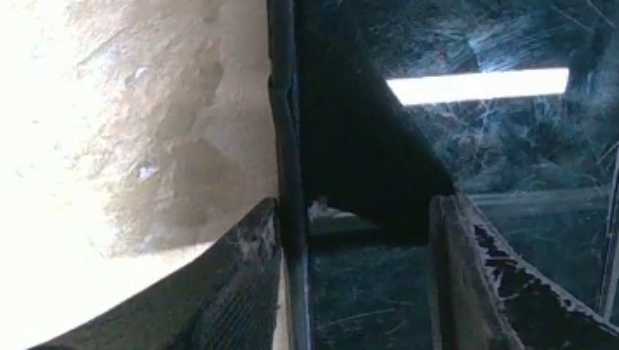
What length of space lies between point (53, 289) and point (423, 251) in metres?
0.072

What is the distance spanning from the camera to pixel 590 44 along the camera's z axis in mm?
138

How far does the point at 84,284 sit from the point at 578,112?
0.103 m

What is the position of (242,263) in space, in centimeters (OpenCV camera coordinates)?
(-0.9, 1.3, 11.3)

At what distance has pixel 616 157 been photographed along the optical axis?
15.4 centimetres

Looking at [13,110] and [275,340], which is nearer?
[13,110]

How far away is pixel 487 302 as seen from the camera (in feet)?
0.313

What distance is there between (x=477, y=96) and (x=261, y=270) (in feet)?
0.168

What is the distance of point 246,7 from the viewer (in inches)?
5.24

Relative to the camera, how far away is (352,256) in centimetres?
15.1

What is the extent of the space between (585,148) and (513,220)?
21 millimetres

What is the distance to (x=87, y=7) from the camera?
0.128 metres

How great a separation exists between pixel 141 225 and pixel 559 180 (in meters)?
0.084

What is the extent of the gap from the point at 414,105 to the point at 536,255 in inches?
1.95

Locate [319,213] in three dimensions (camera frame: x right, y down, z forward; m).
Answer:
(0.002, 0.007, 0.144)

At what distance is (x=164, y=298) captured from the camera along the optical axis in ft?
0.329

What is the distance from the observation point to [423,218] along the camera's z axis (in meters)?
0.149

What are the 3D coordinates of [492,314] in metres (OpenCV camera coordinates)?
(0.022, 0.017, 0.091)

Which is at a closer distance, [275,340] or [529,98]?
[529,98]

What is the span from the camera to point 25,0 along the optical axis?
0.413ft
